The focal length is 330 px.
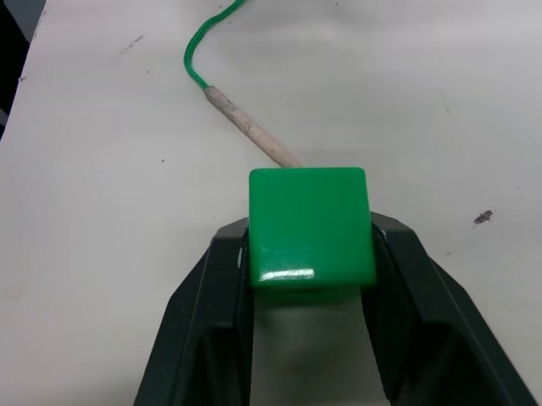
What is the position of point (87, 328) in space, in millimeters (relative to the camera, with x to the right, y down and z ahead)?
(-51, 36, 92)

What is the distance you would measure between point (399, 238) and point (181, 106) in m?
0.096

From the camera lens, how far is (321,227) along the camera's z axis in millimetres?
74

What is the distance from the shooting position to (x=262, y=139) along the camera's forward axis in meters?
0.121

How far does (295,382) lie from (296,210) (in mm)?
44

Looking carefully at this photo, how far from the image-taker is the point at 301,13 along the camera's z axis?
0.158 m

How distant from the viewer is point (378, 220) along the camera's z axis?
82 mm

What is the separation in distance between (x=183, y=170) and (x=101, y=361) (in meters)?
0.062

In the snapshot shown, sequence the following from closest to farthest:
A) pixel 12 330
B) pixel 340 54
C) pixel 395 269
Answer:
pixel 395 269
pixel 12 330
pixel 340 54

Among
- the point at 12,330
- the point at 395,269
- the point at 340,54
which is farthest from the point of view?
the point at 340,54

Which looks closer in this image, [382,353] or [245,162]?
[382,353]

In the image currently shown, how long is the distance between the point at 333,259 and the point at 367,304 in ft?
0.060

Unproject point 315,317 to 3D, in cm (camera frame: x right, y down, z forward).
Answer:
(1.2, 3.2, 9.0)

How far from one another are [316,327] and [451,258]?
0.050 metres

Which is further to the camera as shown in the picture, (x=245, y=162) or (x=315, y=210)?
(x=245, y=162)

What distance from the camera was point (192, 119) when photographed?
0.415ft

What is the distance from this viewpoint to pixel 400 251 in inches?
2.70

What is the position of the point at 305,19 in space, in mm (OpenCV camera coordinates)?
(16, -85, 156)

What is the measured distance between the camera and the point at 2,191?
0.361 ft

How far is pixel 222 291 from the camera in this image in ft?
0.204

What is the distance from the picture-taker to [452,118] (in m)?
0.130

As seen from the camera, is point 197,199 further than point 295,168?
Yes

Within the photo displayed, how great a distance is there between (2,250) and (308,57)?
13.4 centimetres
